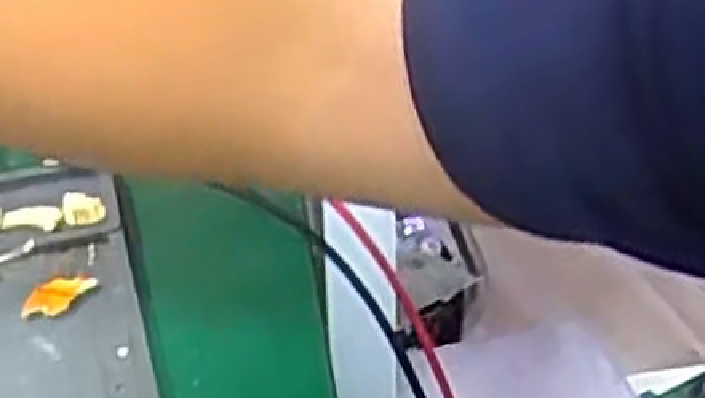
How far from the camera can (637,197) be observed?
28.7 cm

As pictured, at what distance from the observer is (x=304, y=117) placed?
0.978 ft

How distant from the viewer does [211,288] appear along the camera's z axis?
39.0cm

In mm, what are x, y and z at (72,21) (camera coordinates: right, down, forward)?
(-67, -42, 279)

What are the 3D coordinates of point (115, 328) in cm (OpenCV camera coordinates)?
(-7.7, 4.2, 38.2)

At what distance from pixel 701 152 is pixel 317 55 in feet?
0.303

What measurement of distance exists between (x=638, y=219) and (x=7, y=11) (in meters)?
0.156

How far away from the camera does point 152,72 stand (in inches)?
11.39

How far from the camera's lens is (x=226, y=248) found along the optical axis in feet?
1.305

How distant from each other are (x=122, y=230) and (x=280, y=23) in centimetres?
15.0

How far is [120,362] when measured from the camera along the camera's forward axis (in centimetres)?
37.0

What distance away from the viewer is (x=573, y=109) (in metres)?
0.276

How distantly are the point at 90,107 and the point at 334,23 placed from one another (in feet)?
0.212

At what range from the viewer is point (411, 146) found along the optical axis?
0.973ft

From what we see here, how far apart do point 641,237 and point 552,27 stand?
0.057 metres

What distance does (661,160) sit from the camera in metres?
0.281

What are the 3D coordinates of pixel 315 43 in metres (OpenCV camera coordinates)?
(-0.009, -0.039, 0.299)

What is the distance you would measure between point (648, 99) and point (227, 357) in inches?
6.39
